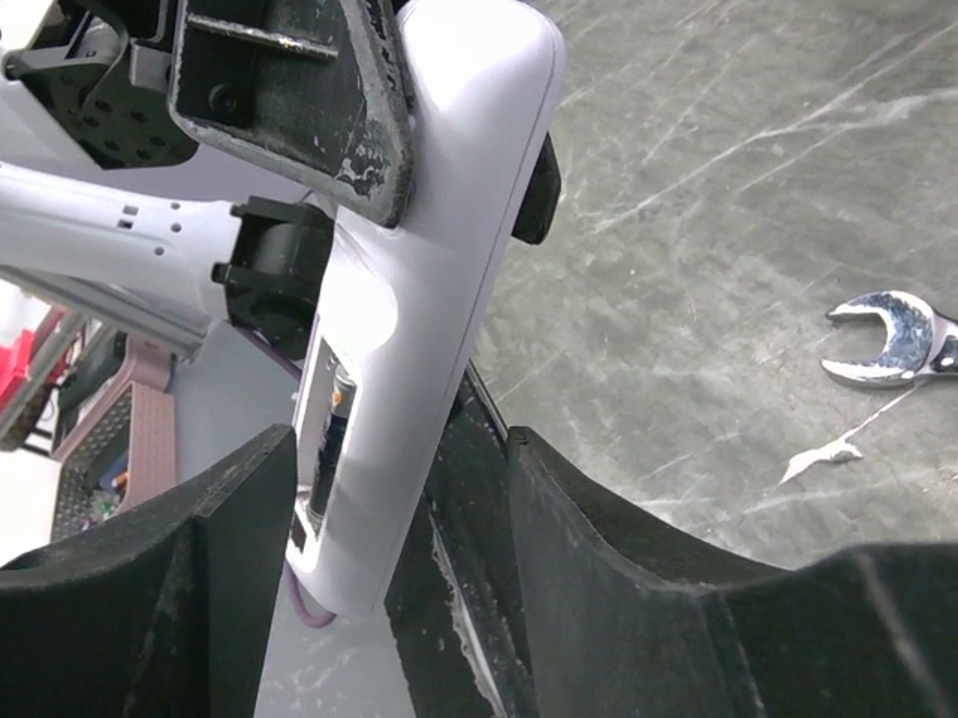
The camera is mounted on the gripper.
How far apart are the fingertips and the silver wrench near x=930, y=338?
About 247 mm.
